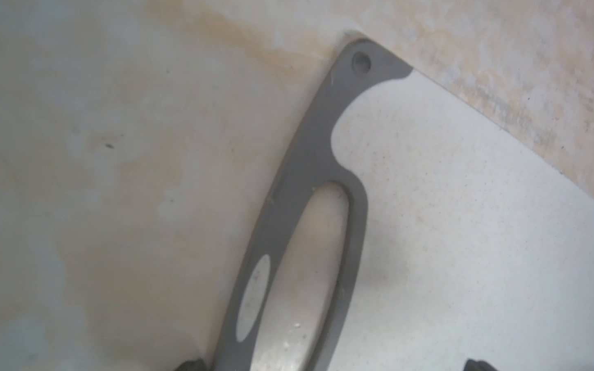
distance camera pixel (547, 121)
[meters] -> 0.148m
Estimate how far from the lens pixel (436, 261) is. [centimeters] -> 12.0cm
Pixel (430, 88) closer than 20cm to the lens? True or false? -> True
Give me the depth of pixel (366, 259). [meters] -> 0.108m
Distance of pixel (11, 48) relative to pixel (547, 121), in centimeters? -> 22.5cm
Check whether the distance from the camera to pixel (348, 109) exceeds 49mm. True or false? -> True
